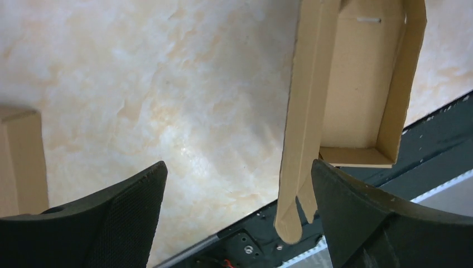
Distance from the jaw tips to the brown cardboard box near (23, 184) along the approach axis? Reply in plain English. Roughly 80 mm ahead of the tips.
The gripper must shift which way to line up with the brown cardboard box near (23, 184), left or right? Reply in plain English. I'm going with left.
